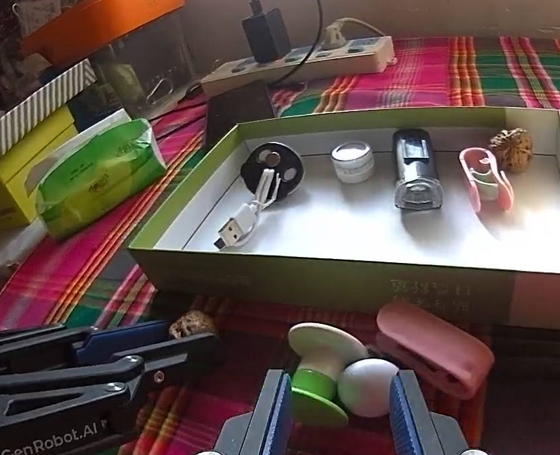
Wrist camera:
(1) Is the green toy at (332, 376) further away from the camera than the surface at (164, 298)? (Y/N)
Solution: N
(2) Which one is closer up, the surface at (345, 381) or the surface at (117, 318)?
Solution: the surface at (345, 381)
(3) What's the distance from my viewpoint to the surface at (519, 320)?
Solution: 14.9 cm
(4) How far away does the surface at (422, 312) sit from the point where this was shot?
Solution: 15.0 cm
